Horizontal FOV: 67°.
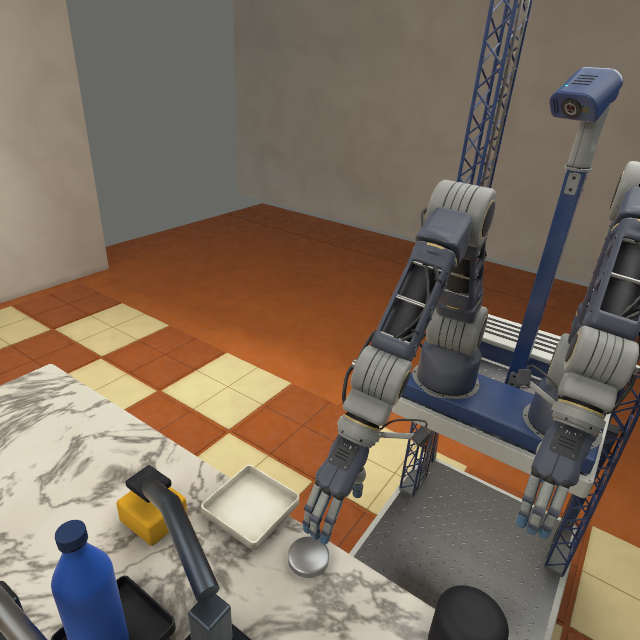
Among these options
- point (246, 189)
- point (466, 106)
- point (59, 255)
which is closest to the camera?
point (59, 255)

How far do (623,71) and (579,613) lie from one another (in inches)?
144.71

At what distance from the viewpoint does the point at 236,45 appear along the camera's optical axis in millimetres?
5399

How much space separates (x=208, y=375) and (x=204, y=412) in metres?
0.318

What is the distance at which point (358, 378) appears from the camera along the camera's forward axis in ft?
2.295

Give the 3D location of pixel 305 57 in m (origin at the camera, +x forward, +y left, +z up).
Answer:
(4.974, 0.149, 2.692)

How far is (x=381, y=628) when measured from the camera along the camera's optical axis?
71.1 cm

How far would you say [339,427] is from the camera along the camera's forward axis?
2.322 feet

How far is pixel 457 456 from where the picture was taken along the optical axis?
7.354 ft

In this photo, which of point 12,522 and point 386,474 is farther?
point 386,474

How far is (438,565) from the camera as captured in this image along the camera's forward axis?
153.8 cm

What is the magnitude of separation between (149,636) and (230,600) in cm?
11.9

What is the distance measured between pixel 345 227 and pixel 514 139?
183.9 cm

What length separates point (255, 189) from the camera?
19.689ft

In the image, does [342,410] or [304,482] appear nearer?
[304,482]

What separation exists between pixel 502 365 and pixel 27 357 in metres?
2.562

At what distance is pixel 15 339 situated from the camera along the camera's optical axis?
288.5 centimetres

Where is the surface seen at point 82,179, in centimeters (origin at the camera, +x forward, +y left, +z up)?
(348.7, 170.8, 101.0)

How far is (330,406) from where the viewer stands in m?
2.498

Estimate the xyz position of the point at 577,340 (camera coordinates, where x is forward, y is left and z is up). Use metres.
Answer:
(0.657, -0.349, -0.028)

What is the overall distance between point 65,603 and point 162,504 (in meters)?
0.151

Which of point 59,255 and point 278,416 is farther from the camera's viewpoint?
point 59,255

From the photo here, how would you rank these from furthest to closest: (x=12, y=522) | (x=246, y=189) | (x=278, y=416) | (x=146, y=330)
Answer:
(x=246, y=189) → (x=146, y=330) → (x=278, y=416) → (x=12, y=522)
